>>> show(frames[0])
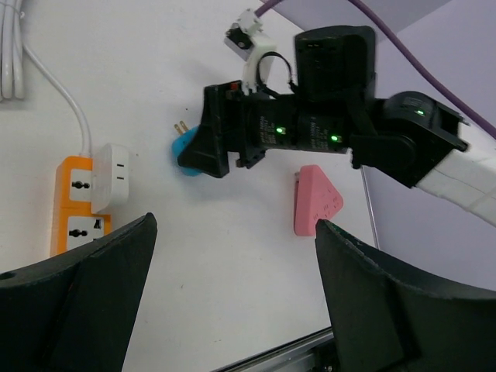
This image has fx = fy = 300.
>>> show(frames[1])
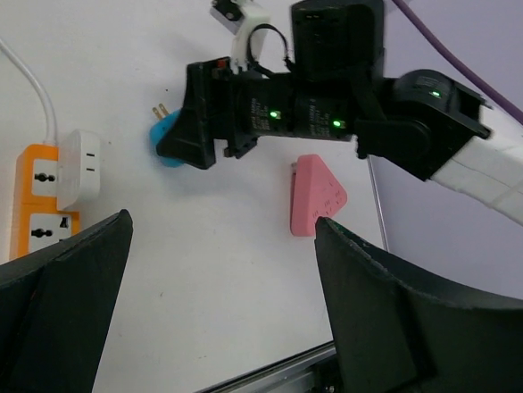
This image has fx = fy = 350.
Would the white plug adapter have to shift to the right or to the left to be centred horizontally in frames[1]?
Right.
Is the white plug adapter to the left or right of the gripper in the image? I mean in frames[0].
Left.
